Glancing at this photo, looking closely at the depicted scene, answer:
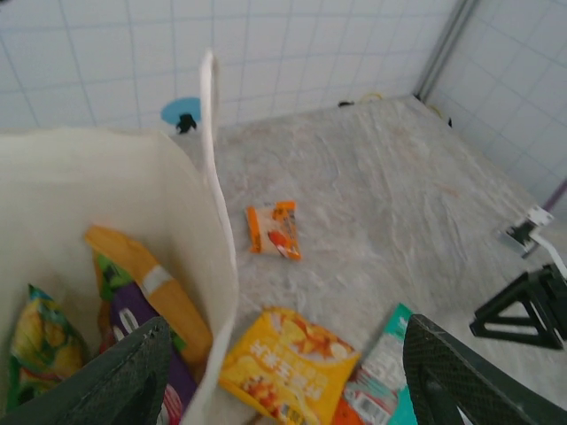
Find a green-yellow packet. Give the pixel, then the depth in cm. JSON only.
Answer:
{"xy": [39, 341], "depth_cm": 28.8}

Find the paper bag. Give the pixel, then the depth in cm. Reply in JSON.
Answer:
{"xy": [205, 265], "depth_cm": 26.3}

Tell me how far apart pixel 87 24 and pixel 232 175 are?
29.5 cm

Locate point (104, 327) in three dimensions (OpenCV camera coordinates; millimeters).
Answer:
(-191, 121, 369)

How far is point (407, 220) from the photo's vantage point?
59.5 cm

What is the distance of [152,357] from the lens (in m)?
0.083

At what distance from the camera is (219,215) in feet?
0.698

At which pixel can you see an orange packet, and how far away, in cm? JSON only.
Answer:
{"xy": [151, 288], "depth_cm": 29.4}

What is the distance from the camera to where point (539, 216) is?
1.127 ft

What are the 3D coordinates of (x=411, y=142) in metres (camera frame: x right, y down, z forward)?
(0.280, -0.156, 0.751)

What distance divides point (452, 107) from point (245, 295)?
29.21 inches

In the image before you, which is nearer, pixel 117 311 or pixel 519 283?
pixel 117 311

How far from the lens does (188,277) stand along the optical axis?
311mm

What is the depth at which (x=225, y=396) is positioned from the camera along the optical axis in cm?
37.5

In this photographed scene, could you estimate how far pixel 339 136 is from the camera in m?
0.721

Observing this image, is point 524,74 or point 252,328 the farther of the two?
point 524,74

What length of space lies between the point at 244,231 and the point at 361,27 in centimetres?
49.0

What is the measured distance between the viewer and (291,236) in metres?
0.506

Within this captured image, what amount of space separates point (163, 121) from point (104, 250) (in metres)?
0.394

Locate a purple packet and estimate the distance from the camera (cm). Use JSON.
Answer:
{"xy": [179, 374], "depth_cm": 26.5}

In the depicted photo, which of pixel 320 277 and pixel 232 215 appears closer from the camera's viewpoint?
pixel 320 277
